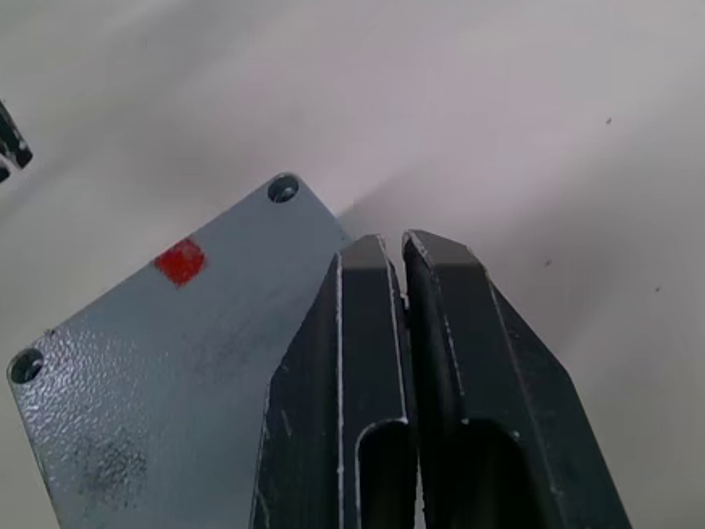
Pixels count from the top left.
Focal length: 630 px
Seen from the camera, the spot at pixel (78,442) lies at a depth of 117 mm.
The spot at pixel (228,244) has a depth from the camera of 133 mm.
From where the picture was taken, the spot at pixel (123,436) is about 115 mm away.
